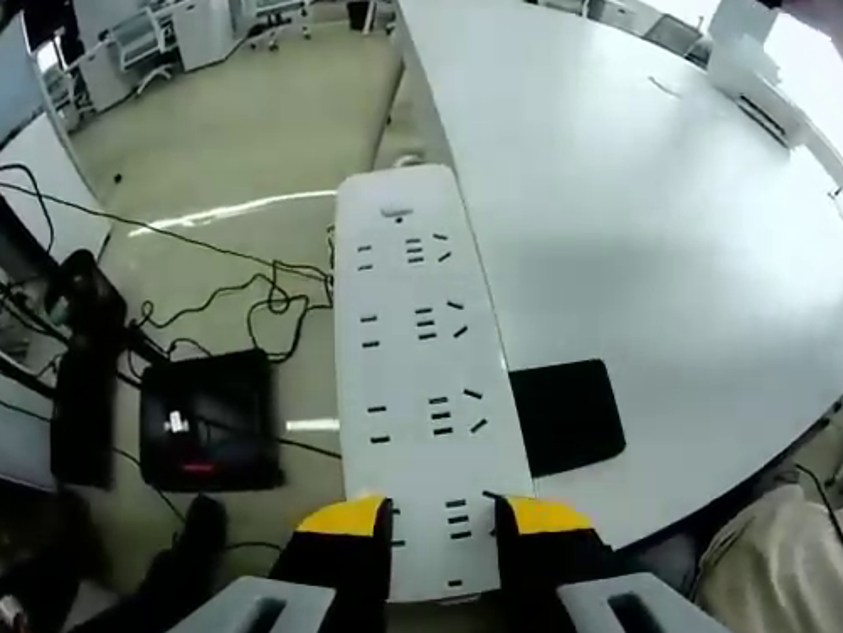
How wide must the gripper open to fit around the long white plastic power strip at (x=424, y=388)?
=> 7.2 centimetres
Report the depth value at the long white plastic power strip at (x=424, y=388).
=> 14.3 centimetres
